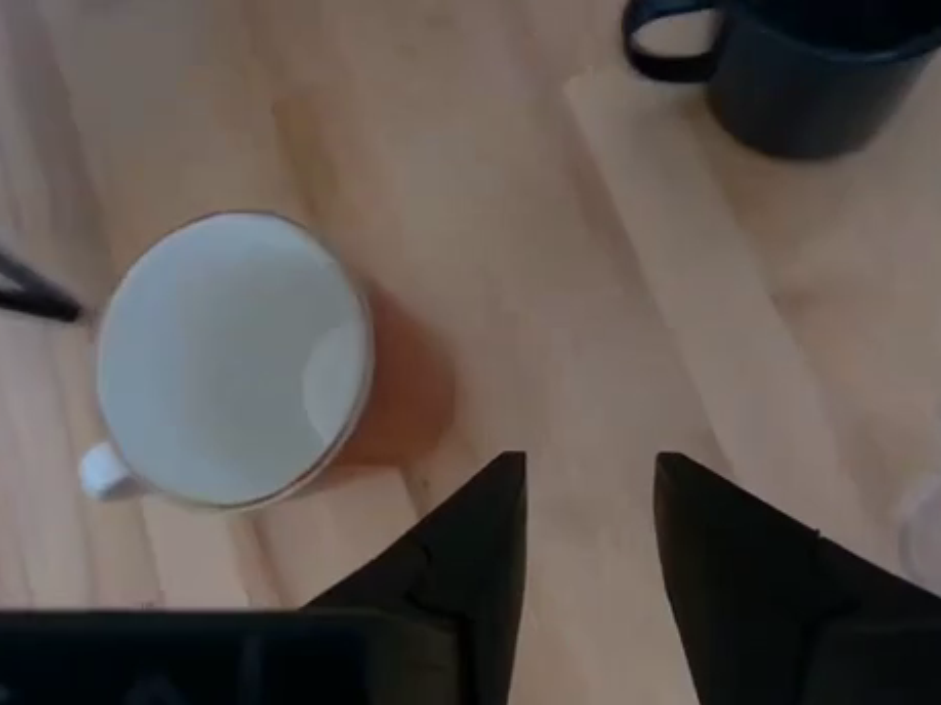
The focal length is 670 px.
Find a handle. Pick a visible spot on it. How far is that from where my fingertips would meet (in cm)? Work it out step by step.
Where the fingertips would meet: at (602, 491), depth ~ 11.0 cm
Handle: at (101, 470), depth ~ 22.0 cm
Ahead = object depth - fingertip depth = 22.0 - 11.0 = 11.0 cm
Right of the fingertips ~ -15.7 cm
Down from the fingertips ~ 1.3 cm
Distance = sqrt(ahead**2 + right**2 + down**2) = sqrt(11.0**2 + (-15.7)**2 + 1.3**2) = 19.2 cm
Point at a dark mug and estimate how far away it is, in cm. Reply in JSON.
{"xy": [808, 68], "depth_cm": 22.0}
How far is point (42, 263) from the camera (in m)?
0.356
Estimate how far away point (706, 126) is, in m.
0.303
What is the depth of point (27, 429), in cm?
34.4
